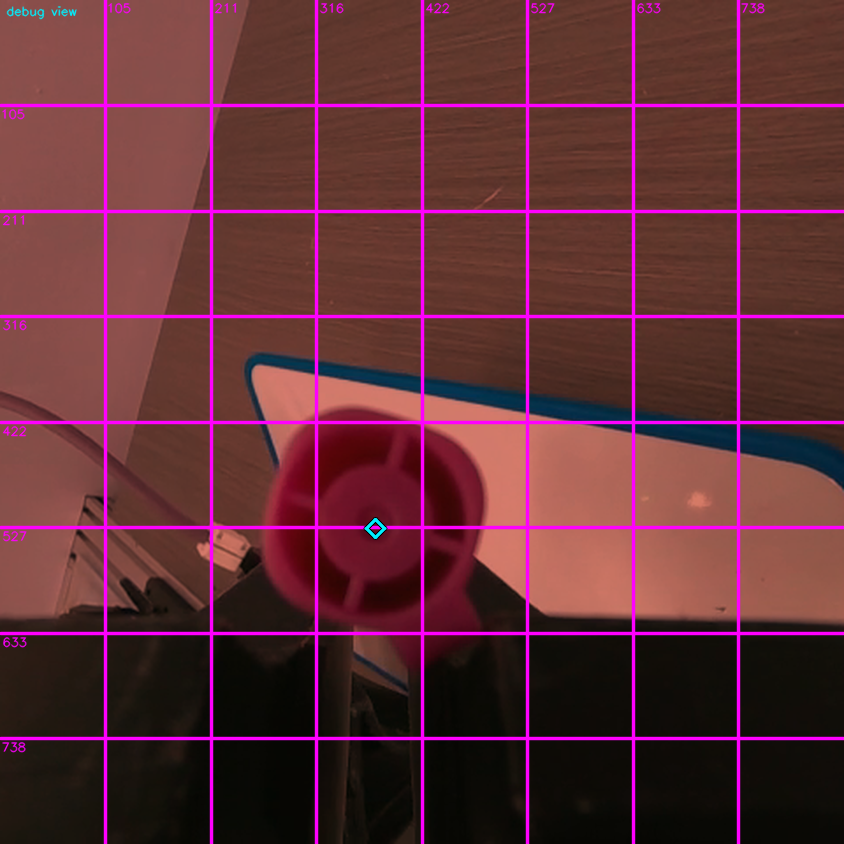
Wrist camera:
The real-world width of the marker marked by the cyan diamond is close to 2.0 cm.
